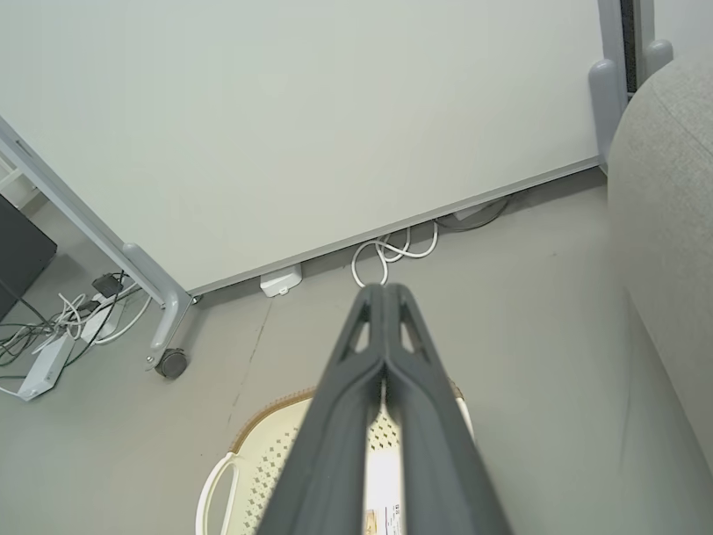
What's the distance from my viewpoint to the spot at (76,307) in centimeters? Round it.
Roughly 151 cm
What's the distance from my viewpoint to the spot at (8,205) in centimeters? Round it.
Roughly 193 cm
What's the distance from my viewpoint to the spot at (76,344) in centimeters? Round it.
Roughly 130 cm
